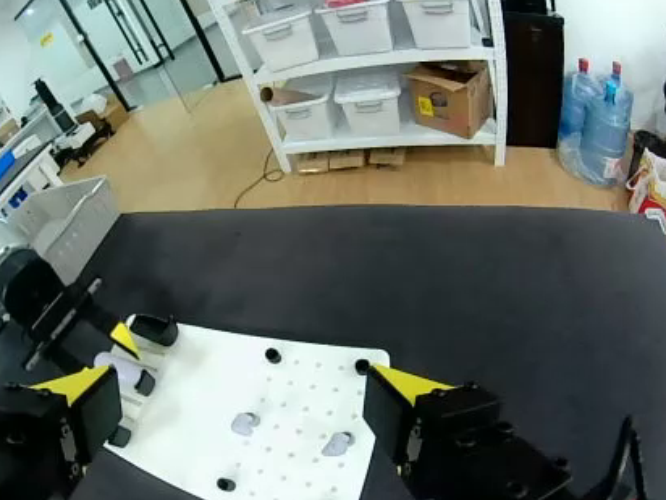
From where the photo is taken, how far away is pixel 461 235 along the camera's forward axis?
1.140 ft

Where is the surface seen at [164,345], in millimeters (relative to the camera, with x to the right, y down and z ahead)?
(-169, 100, 309)

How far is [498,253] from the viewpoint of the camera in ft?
1.057

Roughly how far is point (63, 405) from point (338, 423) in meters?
0.222

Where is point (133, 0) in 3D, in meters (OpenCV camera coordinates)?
(-1.755, -2.485, 2.242)

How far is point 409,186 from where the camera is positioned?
5.103 feet

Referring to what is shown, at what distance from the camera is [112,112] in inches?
126.69

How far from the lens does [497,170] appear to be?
1.506m

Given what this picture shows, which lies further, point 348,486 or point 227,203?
point 227,203

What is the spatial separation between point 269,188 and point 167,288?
1.446 meters

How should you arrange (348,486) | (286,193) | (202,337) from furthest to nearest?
(286,193)
(202,337)
(348,486)

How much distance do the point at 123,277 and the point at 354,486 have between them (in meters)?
0.398

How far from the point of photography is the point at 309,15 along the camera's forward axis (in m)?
1.165

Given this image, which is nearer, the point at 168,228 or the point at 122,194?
the point at 168,228

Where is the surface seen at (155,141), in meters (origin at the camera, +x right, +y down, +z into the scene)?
(-1.537, -0.990, 2.648)

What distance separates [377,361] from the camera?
0.270 m

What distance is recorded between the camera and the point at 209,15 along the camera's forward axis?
9.043 feet

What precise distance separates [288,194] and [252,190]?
23.3cm

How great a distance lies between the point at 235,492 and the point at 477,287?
27.3 centimetres

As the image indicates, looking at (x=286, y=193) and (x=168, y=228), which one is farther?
(x=286, y=193)

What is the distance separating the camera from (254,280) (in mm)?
365

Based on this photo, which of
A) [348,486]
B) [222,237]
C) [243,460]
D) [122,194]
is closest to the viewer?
[348,486]

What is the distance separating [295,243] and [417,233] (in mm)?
139
